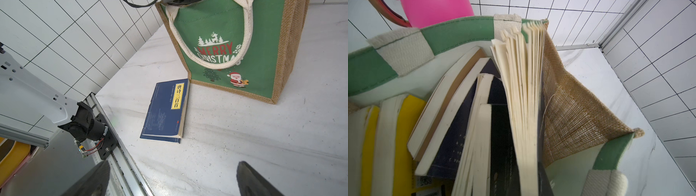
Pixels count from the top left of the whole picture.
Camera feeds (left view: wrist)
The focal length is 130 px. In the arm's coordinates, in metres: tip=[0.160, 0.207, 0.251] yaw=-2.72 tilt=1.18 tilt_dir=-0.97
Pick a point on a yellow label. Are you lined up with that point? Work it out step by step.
Yellow label: pixel (178, 96)
Going straight down, the gripper lands at: (218, 193)
Offset right in the picture: about -0.073 m
Offset up in the picture: about 0.233 m
Picture right, in the arm's axes = (cos(yaw), sin(yaw)) = (cos(-2.72), sin(-2.72)) = (-0.912, -0.409)
Picture up, in the arm's axes = (-sin(yaw), cos(yaw)) = (0.409, -0.912)
Move = offset right * picture right + offset up * picture up = -0.073 * (-0.912, -0.409) + 0.233 * (0.409, -0.912) = (0.162, -0.183) m
Goal = tip + move = (0.160, 0.207) + (0.162, -0.183) = (0.322, 0.024) m
Length of the move = sqrt(0.162^2 + (-0.183)^2) = 0.244 m
Lined up (within 0.02 m)? 0.244 >= 0.02, so no
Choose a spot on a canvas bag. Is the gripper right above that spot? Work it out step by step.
Canvas bag: pixel (253, 28)
Going straight down, the gripper lands at: (218, 193)
Offset right in the picture: about 0.123 m
Offset up in the picture: about 0.198 m
Picture right, in the arm's axes = (cos(yaw), sin(yaw)) = (cos(-2.72), sin(-2.72)) = (-0.912, -0.409)
Picture up, in the arm's axes = (-sin(yaw), cos(yaw)) = (0.409, -0.912)
Move = offset right * picture right + offset up * picture up = 0.123 * (-0.912, -0.409) + 0.198 * (0.409, -0.912) = (-0.031, -0.231) m
Goal = tip + move = (0.160, 0.207) + (-0.031, -0.231) = (0.129, -0.024) m
Length of the move = sqrt((-0.031)^2 + (-0.231)^2) = 0.233 m
Lined up (within 0.02 m)? 0.233 >= 0.02, so no
